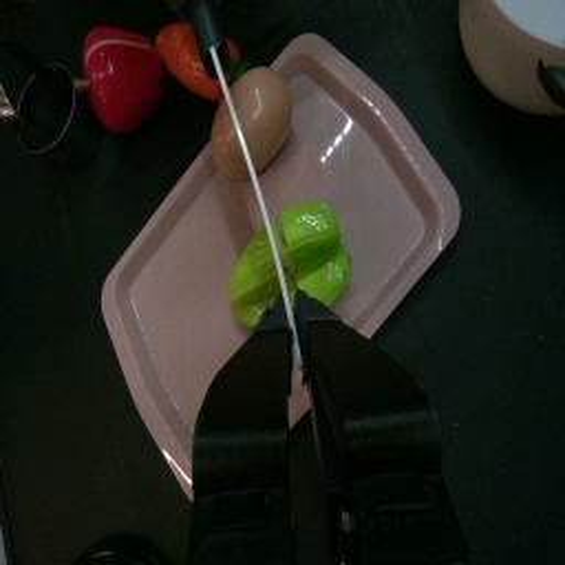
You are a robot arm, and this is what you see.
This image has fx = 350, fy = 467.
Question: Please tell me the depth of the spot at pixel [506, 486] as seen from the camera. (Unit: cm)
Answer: 18.4 centimeters.

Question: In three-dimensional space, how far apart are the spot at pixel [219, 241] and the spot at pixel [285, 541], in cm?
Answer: 19.7 centimeters.

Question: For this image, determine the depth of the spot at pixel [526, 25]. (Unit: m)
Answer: 0.179 meters.

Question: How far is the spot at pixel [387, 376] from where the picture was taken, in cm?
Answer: 8.5 centimeters.

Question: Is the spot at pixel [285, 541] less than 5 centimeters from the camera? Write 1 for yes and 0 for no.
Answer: 0

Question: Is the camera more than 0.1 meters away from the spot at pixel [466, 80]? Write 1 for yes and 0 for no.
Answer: 1

